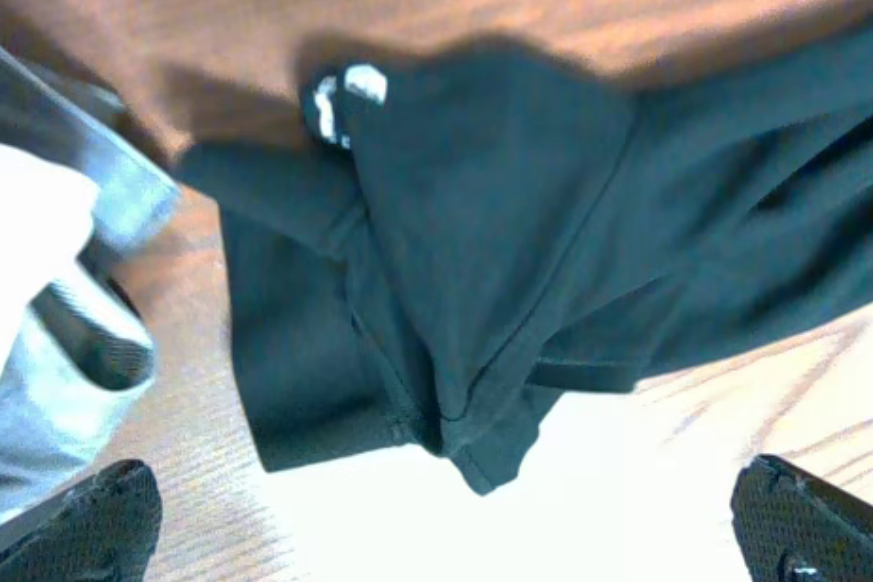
**Question:** How far is it, along the gripper's heading, from the fingertips to the black fabric at column 560, row 235, in cm?
**Answer:** The gripper's remaining advance to be level with the black fabric at column 560, row 235 is 21.0 cm.

**Question:** The black fabric at column 560, row 235 on the left side of the tool? Return a boolean.
**Answer:** False

